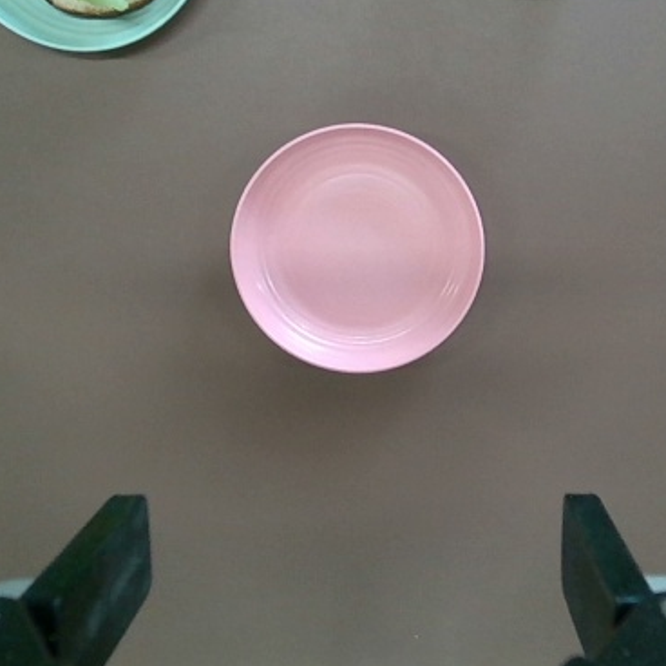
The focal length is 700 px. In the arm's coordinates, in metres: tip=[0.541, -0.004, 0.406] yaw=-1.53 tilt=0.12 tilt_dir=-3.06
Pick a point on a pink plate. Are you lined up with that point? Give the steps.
Pink plate: pixel (359, 247)
Spot straight below the gripper: (386, 219)
Gap right in the picture: about -0.023 m
Gap up in the picture: about -0.023 m
Picture right, in the arm's axes = (cos(yaw), sin(yaw)) = (cos(-1.53), sin(-1.53)) = (0.041, -0.999)
Picture up, in the arm's axes = (-sin(yaw), cos(yaw)) = (0.999, 0.041)
Move = gap right * picture right + gap up * picture up = -0.023 * (0.041, -0.999) + (-0.023) * (0.999, 0.041) = (-0.024, 0.022) m
Goal = tip + move = (0.541, -0.004) + (-0.024, 0.022) = (0.517, 0.018) m
Distance to move = sqrt((-0.024)^2 + 0.022^2) = 0.033 m
Lined up (within 0.02 m)? 0.033 >= 0.02, so no
